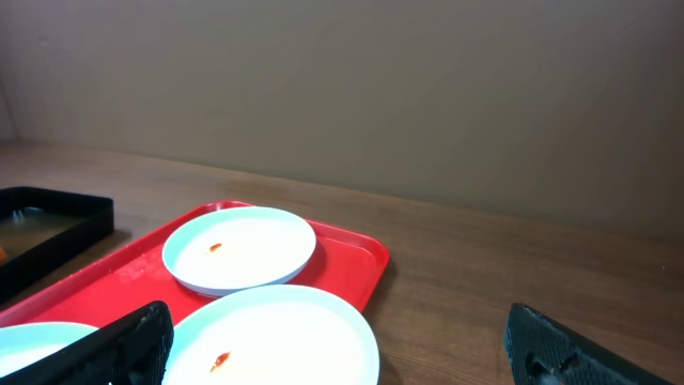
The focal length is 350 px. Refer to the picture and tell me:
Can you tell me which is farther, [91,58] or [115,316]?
[91,58]

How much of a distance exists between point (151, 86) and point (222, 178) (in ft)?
0.806

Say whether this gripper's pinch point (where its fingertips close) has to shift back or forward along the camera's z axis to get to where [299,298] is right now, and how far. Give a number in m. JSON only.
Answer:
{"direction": "forward", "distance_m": 0.243}

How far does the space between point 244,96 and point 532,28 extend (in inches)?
19.07

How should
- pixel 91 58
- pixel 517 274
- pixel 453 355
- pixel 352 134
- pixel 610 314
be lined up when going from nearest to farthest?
pixel 453 355
pixel 610 314
pixel 517 274
pixel 352 134
pixel 91 58

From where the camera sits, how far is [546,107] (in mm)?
521

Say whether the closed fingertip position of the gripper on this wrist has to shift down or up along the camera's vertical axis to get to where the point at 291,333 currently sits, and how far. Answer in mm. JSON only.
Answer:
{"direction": "down", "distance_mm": 94}

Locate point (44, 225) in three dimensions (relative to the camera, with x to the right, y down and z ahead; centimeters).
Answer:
(-41.2, 4.7, 48.0)

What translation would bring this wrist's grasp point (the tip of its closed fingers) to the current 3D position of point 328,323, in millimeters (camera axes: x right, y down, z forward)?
(-9, 87, 223)

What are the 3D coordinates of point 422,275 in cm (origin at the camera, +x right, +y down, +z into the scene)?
(10.2, 10.2, 42.2)

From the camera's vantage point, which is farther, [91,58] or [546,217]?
[91,58]

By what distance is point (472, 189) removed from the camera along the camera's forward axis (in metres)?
0.600

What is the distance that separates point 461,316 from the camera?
1.181ft

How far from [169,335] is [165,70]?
2.320 ft

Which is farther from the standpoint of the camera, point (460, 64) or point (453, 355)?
point (460, 64)

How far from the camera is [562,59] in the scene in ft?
1.613

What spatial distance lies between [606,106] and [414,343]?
45.1cm

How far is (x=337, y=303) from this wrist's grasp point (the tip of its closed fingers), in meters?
0.241

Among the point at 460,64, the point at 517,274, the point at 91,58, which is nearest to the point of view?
the point at 517,274

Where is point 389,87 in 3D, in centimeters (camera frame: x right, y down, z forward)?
(8.4, -17.2, 57.2)

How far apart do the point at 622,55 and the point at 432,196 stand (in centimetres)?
33.3

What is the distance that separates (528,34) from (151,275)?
1.935ft

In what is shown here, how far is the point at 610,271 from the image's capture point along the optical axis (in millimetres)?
446

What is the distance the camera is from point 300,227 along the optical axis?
0.471 meters

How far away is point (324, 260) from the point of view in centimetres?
43.6

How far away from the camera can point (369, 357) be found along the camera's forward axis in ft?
0.904

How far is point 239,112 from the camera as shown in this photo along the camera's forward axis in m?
0.666
